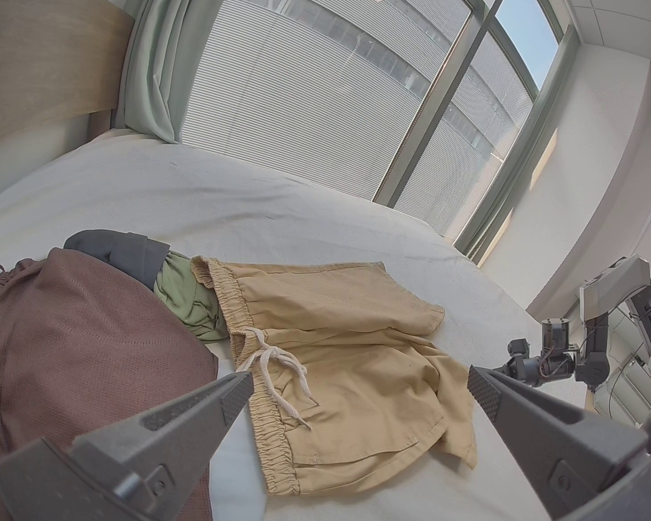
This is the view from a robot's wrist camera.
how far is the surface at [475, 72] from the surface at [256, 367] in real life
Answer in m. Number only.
1.993

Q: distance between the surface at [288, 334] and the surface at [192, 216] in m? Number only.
0.353

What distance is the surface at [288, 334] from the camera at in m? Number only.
0.273

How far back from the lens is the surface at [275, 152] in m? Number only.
1.188

